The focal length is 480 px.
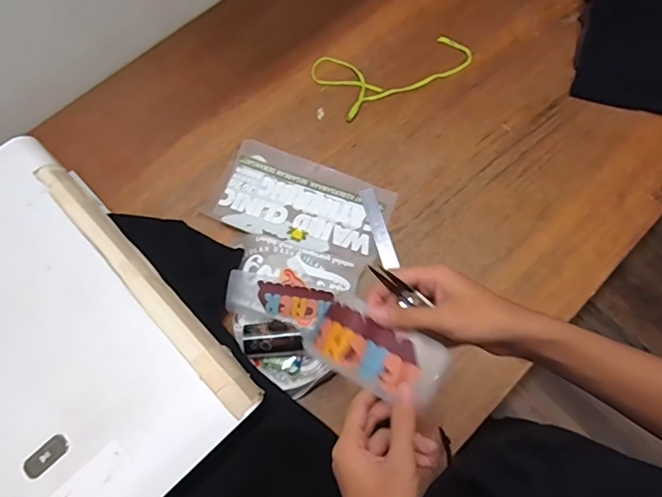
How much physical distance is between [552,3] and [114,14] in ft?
3.032

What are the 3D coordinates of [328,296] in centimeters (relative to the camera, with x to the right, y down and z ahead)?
(-0.3, 7.1, 70.7)

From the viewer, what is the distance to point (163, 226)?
776 mm

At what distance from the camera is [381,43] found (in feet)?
3.066

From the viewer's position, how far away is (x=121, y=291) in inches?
23.58

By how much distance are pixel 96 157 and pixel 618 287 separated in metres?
1.558

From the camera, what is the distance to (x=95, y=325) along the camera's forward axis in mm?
586

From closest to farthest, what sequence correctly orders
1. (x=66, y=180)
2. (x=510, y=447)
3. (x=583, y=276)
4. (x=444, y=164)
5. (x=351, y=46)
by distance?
(x=510, y=447) → (x=66, y=180) → (x=583, y=276) → (x=444, y=164) → (x=351, y=46)

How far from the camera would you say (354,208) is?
0.816 meters

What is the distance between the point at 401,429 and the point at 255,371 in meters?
0.325

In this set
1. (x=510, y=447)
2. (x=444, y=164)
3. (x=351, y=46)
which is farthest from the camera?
(x=351, y=46)

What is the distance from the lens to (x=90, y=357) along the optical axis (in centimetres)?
57.3

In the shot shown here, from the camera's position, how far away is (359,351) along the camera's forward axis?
1.363 feet

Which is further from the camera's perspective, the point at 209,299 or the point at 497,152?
the point at 497,152

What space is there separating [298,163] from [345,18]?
13.99 inches

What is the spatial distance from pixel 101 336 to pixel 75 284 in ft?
0.256

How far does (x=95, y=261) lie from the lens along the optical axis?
2.015 ft

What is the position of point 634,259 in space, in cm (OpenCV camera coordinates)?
(102.6, 3.9, 159.9)

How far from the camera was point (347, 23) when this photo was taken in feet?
3.189

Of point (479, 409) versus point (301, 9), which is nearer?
point (479, 409)

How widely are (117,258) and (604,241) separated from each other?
73.6cm

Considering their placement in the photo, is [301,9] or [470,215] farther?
[301,9]

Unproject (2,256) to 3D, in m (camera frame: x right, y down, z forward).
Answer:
(-0.413, 0.011, 0.620)
